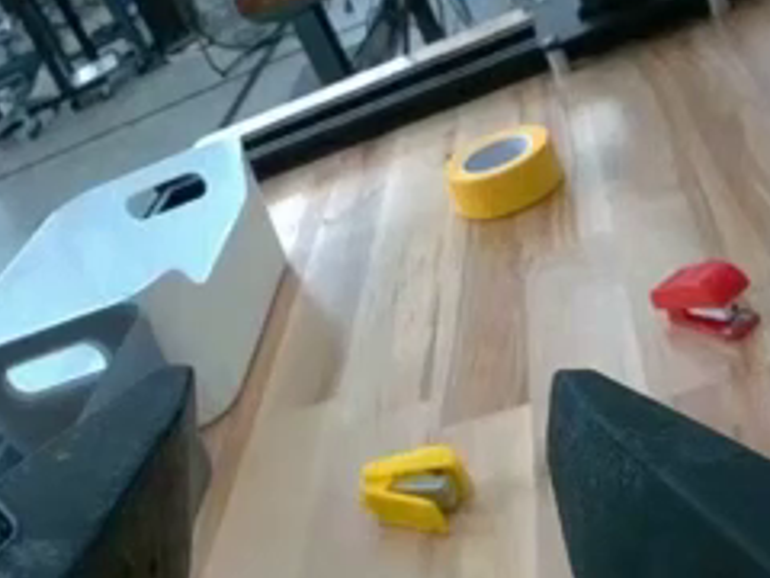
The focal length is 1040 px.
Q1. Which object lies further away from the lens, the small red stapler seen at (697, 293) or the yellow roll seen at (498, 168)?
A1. the yellow roll

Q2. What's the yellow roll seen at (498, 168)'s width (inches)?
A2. 2.3 in

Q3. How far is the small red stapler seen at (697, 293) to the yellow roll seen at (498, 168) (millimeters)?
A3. 185 mm

